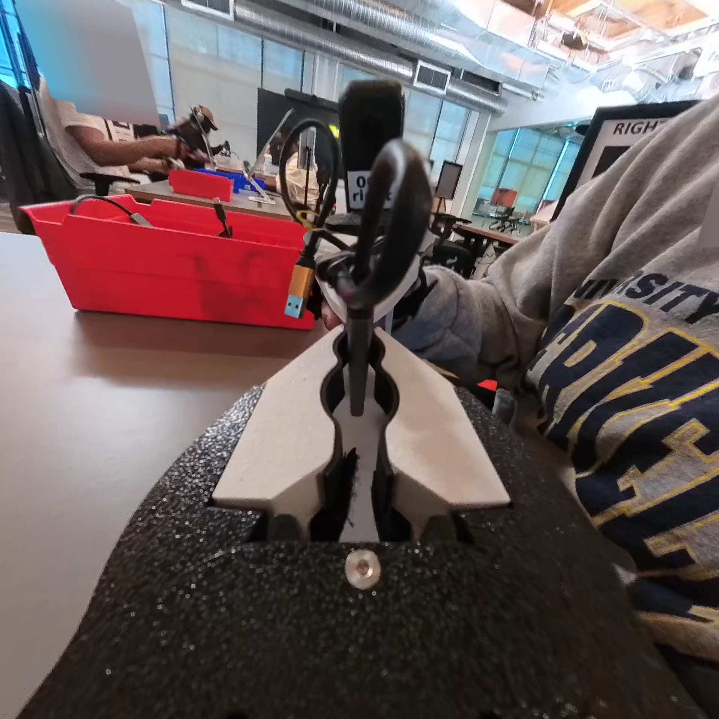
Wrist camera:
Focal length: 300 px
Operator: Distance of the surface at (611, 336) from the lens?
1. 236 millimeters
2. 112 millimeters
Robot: 1
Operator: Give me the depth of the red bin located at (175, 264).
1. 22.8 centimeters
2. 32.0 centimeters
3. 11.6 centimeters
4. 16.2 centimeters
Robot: 2
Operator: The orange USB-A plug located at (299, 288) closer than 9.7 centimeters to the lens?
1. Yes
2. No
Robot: 2
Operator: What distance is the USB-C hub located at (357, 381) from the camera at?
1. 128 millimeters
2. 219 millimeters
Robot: 1
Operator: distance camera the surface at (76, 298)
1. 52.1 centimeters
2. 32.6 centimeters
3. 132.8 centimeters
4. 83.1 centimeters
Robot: 2
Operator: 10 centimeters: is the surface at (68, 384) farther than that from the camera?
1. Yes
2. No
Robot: 1
